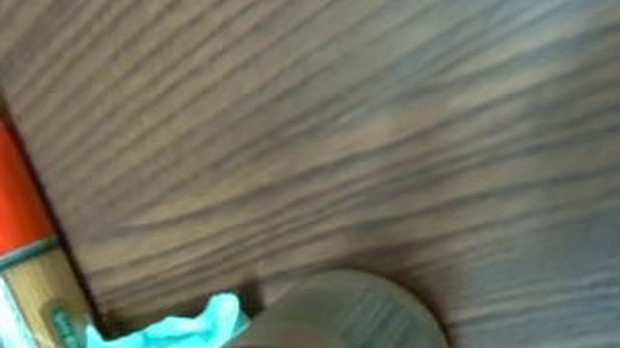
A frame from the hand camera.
Pick the farther one: the surface at (484, 304) or the surface at (60, 298). Format: JSON

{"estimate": "surface at (60, 298)"}

Estimate the real-world distance between the surface at (378, 15) and the surface at (567, 11). Give it in centimetres. Format: JSON

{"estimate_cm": 5.4}

need distance the surface at (313, 92) to the surface at (60, 298)
Give it in centimetres. Format: JSON

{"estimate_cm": 13.7}

Kindly provide the distance between the surface at (484, 304) and the surface at (139, 283). Give it in centimetres. Format: JSON

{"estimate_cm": 13.8}

So how far away from us is the surface at (378, 15) in this picture? Give it in centimetres. Format: JSON

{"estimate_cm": 19.7}

